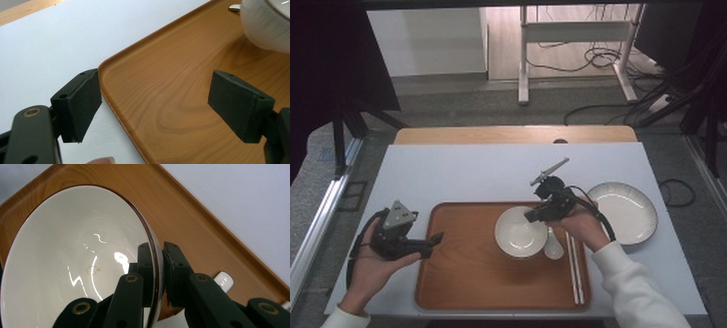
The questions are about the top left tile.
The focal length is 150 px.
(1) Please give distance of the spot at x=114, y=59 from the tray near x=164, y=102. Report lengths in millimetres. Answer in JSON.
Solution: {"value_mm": 104}
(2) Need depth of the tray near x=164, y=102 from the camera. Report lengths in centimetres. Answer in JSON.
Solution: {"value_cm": 20.3}
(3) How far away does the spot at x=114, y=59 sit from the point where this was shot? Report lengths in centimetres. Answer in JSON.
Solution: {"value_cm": 23.7}
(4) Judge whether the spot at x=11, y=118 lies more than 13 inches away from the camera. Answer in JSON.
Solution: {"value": false}
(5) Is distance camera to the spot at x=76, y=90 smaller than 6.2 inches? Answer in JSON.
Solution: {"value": true}
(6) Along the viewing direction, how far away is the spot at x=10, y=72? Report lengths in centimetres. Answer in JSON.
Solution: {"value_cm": 24.5}
